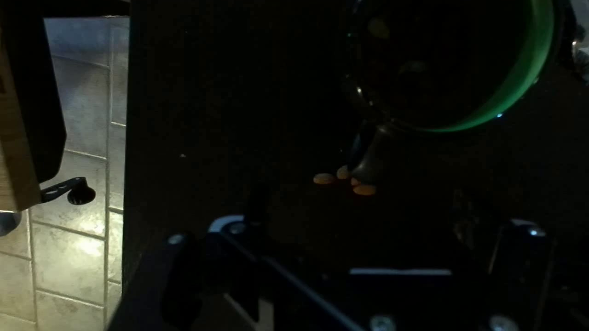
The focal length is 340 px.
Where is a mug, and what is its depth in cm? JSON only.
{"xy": [451, 64], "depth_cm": 23.9}
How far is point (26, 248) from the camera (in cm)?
135.7
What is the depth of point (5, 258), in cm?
139.1
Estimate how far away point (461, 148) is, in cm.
26.7
